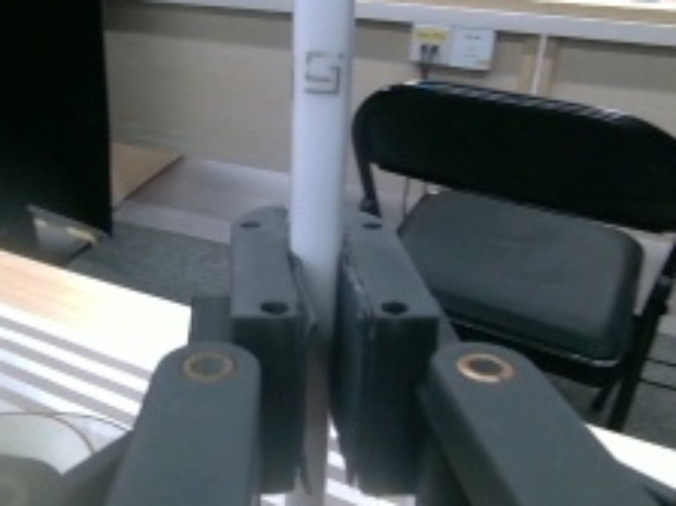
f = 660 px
How much distance separates the camera from the spot at pixel (298, 246) in m? Roughly is fine. Digits only. 0.1
What is the direct line distance between the spot at pixel (10, 195) and the white chopstick @ (325, 40) in m? Roughly is fine. Digits only. 1.9
Let me check the distance from the spot at pixel (298, 246) to the spot at pixel (389, 77). Answer in m. Roughly is fine. Digits only. 1.5
Which is further off, the white chopstick @ (325, 40) or the spot at pixel (444, 237)? spot at pixel (444, 237)
Depth check: is the spot at pixel (10, 195) in front of the spot at pixel (504, 283) from the camera's point of view? no
How much distance separates the camera from the spot at pixel (28, 171) in m? Roughly is fine. Digits only. 1.6
Tell me the distance between the camera and the spot at pixel (577, 95). Answer in m. Roughly is fine. Digits only. 1.4
